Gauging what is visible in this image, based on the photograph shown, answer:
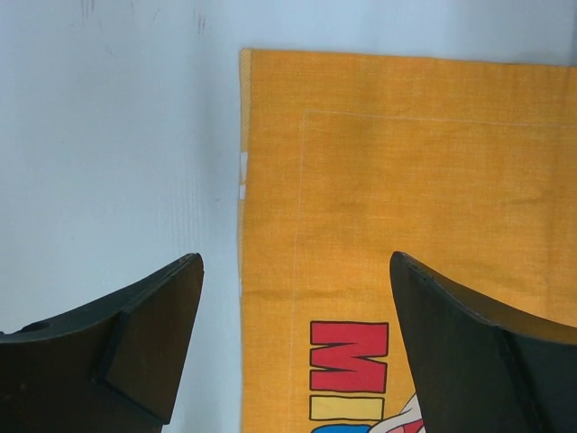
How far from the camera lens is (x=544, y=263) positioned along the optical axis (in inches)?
12.57

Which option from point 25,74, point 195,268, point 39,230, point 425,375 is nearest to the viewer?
point 425,375

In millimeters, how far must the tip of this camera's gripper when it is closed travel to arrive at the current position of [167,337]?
60

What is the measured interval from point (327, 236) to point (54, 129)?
0.247 metres

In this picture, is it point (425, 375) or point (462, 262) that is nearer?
point (425, 375)

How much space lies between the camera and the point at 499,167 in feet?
1.007

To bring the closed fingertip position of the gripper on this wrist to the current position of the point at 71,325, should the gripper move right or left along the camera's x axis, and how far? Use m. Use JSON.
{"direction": "left", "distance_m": 0.049}

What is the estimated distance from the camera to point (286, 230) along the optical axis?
0.311 m

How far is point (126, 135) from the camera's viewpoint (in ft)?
0.959

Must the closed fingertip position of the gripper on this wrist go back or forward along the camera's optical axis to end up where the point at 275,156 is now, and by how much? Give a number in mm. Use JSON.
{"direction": "forward", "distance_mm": 150}

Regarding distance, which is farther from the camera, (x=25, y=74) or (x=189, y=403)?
(x=189, y=403)

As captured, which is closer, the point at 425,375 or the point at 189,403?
the point at 425,375

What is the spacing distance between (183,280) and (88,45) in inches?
10.00

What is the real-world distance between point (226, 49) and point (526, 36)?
250mm

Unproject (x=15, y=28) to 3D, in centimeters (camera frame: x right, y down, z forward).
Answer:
(-21.8, -14.8, 27.4)

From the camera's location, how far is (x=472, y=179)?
308 millimetres

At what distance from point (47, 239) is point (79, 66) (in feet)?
0.492

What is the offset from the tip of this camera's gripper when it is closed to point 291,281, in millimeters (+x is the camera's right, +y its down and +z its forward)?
(-2, 39, 171)

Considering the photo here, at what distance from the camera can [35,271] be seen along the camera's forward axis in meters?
0.311

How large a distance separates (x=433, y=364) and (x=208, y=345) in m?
0.267

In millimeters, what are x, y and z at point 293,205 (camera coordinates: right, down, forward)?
(0, -10, 307)

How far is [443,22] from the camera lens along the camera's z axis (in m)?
0.287

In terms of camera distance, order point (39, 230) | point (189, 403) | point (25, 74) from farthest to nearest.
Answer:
point (189, 403) > point (39, 230) > point (25, 74)

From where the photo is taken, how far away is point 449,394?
92mm

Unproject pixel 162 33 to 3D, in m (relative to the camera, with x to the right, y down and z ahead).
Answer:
(-0.104, -0.147, 0.280)

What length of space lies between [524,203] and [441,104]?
4.62 inches

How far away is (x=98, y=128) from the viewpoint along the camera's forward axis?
29.0 centimetres
